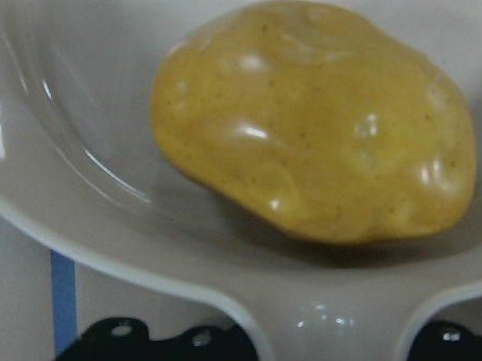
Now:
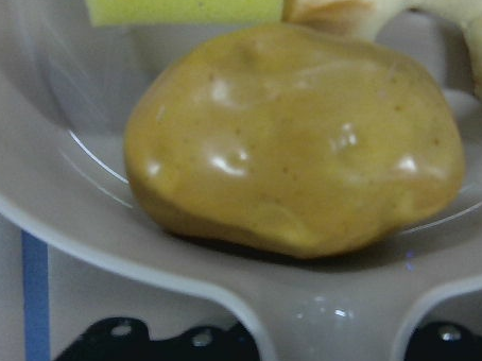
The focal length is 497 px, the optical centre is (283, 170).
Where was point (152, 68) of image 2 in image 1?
hidden
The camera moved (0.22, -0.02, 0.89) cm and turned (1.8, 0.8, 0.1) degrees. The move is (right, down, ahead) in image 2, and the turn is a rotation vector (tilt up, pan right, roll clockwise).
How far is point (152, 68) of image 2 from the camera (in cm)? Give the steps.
In image 1: hidden, so can't triangulate
Estimated depth ≈ 18.0 cm
